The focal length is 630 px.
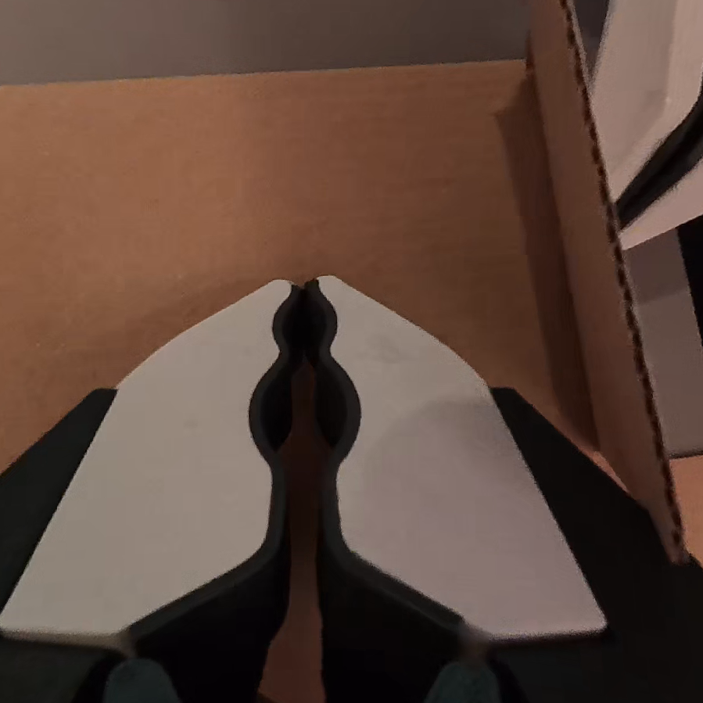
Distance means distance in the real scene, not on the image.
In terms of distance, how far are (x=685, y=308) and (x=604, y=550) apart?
107mm

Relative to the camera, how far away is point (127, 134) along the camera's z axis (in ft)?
0.466

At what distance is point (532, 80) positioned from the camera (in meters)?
0.160

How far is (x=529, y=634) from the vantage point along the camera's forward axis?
65 mm

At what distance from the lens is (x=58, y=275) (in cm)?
13.6

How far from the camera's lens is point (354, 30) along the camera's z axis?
15.5cm

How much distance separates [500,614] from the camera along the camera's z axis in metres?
0.066

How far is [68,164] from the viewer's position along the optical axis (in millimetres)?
139

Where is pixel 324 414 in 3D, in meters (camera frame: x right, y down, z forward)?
(-0.005, 0.010, 0.105)

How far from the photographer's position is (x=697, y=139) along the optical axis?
0.326 feet

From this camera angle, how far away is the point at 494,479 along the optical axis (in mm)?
82

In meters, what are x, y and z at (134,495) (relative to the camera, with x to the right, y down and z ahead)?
(-0.027, 0.018, 0.077)

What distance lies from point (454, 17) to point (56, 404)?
0.441ft

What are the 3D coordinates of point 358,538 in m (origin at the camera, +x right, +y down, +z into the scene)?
(0.001, 0.021, 0.073)
